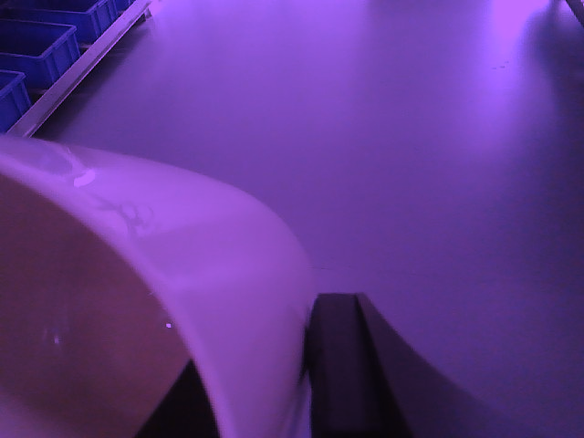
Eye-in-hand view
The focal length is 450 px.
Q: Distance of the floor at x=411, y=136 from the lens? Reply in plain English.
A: Close to 1.74 m.
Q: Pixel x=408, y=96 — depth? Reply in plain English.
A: 1.94 m from the camera.
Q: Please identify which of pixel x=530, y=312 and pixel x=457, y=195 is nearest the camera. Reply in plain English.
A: It looks like pixel x=530, y=312 is nearer.
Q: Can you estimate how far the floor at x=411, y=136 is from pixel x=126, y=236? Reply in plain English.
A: 1.76 m or so.
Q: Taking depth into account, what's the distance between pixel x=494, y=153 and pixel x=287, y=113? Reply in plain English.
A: Around 0.86 m, point to point.
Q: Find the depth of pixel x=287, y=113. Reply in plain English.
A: I'd say 1.99 m.
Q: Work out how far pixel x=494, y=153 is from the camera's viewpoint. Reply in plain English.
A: Roughly 1.60 m.
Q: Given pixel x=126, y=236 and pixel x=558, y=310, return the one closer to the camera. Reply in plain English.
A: The closer one is pixel x=126, y=236.
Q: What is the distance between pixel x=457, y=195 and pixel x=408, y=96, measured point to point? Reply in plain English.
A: Just about 0.63 m.
